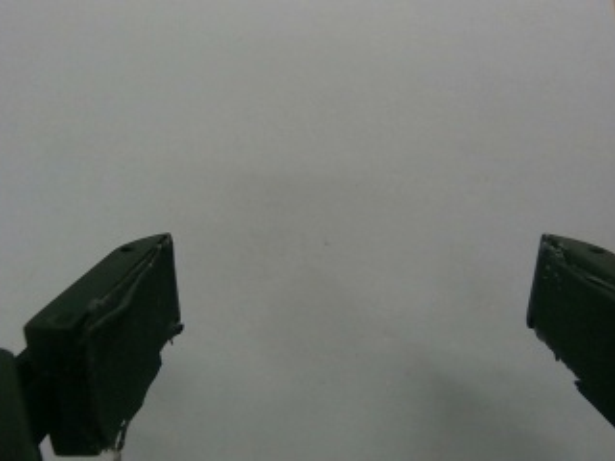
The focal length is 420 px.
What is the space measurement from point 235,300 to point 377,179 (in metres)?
0.08

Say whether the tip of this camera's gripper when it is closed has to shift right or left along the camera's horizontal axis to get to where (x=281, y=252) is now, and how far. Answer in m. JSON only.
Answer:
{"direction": "left", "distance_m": 0.021}

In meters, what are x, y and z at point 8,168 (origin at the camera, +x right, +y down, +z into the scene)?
(-0.130, -0.027, 0.183)

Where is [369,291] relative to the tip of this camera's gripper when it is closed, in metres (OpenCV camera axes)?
(0.011, 0.015, 0.035)

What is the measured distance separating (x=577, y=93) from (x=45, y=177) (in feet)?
0.84

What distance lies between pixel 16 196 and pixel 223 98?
0.326ft

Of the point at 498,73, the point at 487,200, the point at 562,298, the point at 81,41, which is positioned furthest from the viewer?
the point at 81,41

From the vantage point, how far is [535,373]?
0.430 ft

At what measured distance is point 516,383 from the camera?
12.9cm

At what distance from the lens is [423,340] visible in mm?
137

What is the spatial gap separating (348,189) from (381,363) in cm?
7.2

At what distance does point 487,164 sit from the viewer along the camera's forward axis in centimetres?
18.0

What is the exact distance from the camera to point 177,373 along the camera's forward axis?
0.13m

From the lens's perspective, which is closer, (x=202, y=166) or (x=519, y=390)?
(x=519, y=390)

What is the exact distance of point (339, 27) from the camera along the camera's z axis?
0.24 m

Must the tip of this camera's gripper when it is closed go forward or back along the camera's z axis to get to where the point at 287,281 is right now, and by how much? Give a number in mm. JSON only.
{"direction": "forward", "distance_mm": 38}

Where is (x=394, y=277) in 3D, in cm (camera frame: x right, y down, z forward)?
(3.2, 1.7, 15.0)

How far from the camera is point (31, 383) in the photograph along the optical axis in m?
0.06

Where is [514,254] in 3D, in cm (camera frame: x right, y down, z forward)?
(7.8, 0.9, 15.5)

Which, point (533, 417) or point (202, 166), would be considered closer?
point (533, 417)

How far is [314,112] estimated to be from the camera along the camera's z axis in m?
0.20

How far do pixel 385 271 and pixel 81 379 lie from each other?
10.9 cm

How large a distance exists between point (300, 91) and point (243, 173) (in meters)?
0.06

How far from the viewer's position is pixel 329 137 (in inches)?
7.48

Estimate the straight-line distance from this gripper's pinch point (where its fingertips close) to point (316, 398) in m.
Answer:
0.05

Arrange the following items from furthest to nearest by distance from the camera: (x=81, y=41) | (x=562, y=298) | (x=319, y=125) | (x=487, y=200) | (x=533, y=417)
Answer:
(x=81, y=41) → (x=319, y=125) → (x=487, y=200) → (x=533, y=417) → (x=562, y=298)

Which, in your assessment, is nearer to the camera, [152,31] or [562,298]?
[562,298]
